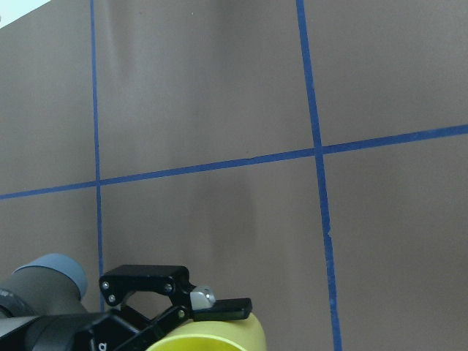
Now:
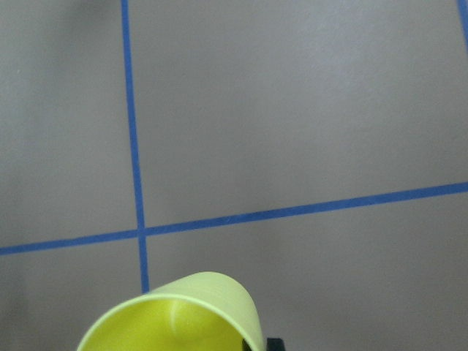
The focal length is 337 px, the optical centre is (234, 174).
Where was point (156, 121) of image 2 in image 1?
[332, 42]
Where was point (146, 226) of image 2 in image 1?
[323, 145]
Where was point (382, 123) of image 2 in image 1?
out of view
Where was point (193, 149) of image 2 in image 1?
[374, 66]
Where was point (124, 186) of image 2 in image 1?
[299, 109]
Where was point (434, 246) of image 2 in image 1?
out of view
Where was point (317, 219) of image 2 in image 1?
out of view
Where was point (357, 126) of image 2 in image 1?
out of view
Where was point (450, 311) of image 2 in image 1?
out of view
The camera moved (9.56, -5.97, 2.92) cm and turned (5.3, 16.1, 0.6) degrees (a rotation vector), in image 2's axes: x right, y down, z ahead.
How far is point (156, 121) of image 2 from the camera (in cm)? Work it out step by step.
Match in image 1: (332, 42)
Lens distortion: small
Without the rotation = (332, 42) rotated by (-5.3, -16.1, -0.6) degrees = (232, 81)
Disparity in x = 232 - 156 = 76 px
Pixels from centre = 232 - 234 = -2 px
Depth = (focal length * move right - pixels from centre * move ahead) / disparity = (337 * 9.56 - (-2) * 2.92) / 76 = (3221.72 - (-5.84)) / 76 = 3227.56 / 76 = 42.5 cm
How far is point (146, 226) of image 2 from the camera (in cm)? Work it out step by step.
Match in image 1: (323, 145)
Lens distortion: small
Without the rotation = (323, 145) rotated by (-5.3, -16.1, -0.6) degrees = (226, 176)
Disparity in x = 226 - 146 = 80 px
Pixels from centre = 226 - 234 = -8 px
Depth = (focal length * move right - pixels from centre * move ahead) / disparity = (337 * 9.56 - (-8) * 2.92) / 80 = (3221.72 - (-23.36)) / 80 = 3245.08 / 80 = 40.6 cm
